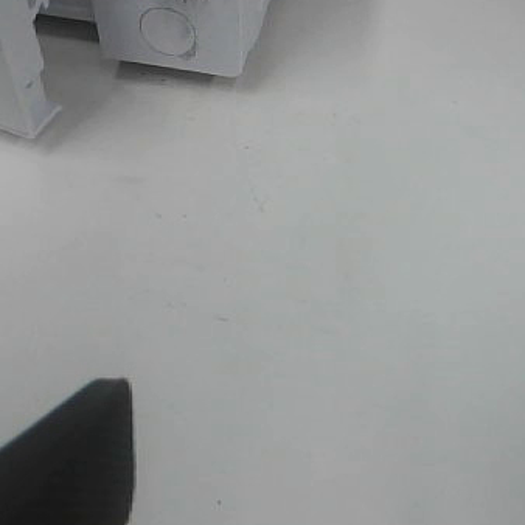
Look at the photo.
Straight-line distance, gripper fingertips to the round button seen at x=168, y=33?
Roughly 42.4 cm
